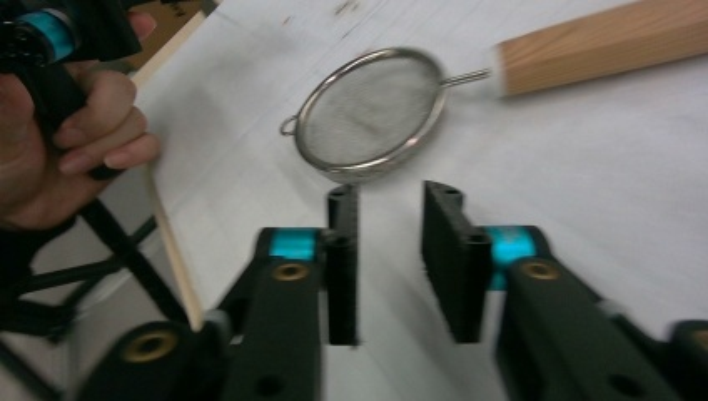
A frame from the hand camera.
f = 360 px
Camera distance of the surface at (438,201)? 8.7cm
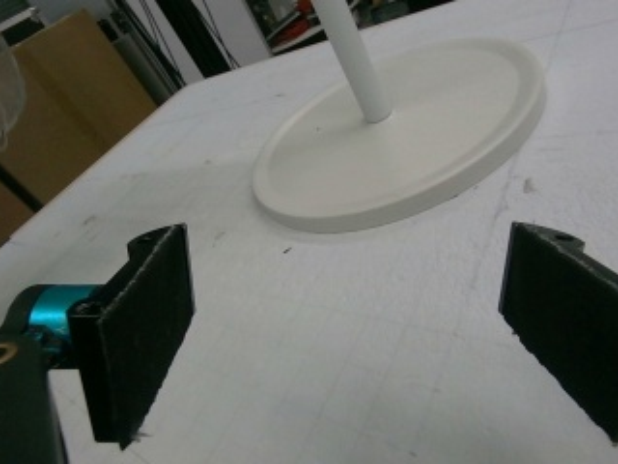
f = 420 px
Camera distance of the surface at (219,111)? 53.0cm
